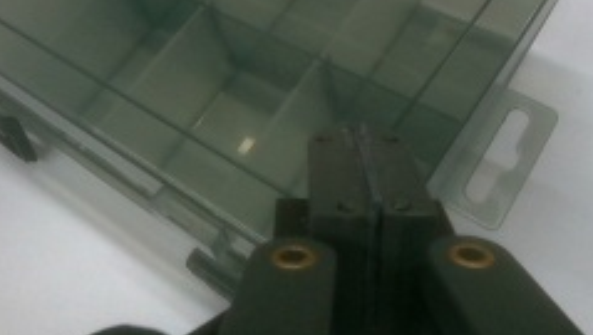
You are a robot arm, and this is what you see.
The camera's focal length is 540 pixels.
Query: the point at [589, 169] further from lens than the point at [93, 50]
Result: No.
Query: camera to the point at [83, 199] distance pls
Use cm.
Result: I'd say 20.8 centimeters.
Query: I want to know how far the point at [264, 251] is from the camera. Use cm.
Result: I'd say 7.2 centimeters.
Query: What's the z-distance of the point at [194, 291] from the camera? Use cm.
Result: Somewhere near 18.7 centimeters.
Query: If you measured from the camera, would the point at [276, 6] or the point at [512, 217] be closer?
Result: It's the point at [512, 217].
Query: Measure the straight-line distance from the point at [264, 251] to the point at [83, 199]. Use cm.
Result: The distance is about 15.7 centimeters.
